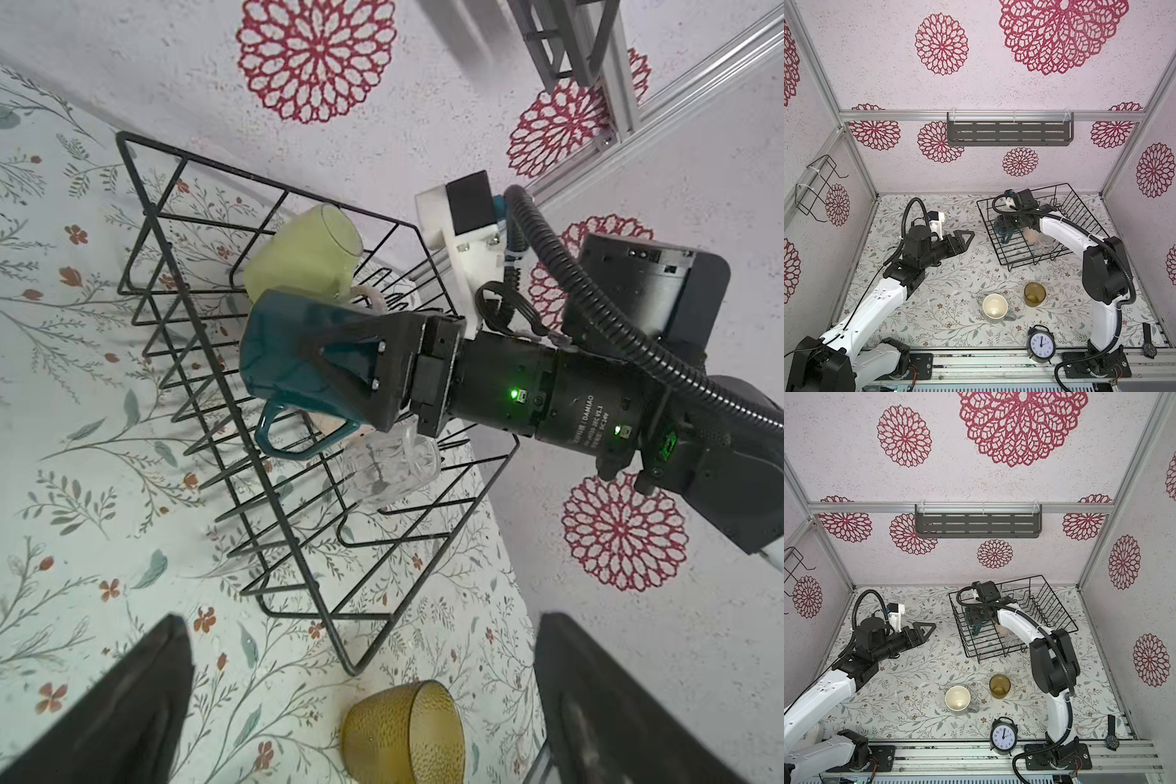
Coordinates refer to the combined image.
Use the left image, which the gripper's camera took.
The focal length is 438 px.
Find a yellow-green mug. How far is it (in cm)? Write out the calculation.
Pixel: (303, 262)
Edge pixels: (254, 255), (363, 252)
Apparent span = √((363 − 254)² + (255 − 252)²) = 109 px
True span ≈ 10.8 cm
Distance = focal length × true span / apparent span = 438 × 10.8 / 109 = 43.4 cm
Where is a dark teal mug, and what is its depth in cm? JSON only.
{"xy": [282, 353], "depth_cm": 29.5}
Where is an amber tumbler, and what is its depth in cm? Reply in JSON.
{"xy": [401, 734], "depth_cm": 30.9}
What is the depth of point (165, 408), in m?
0.352
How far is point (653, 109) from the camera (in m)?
0.665
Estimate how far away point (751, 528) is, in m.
0.231
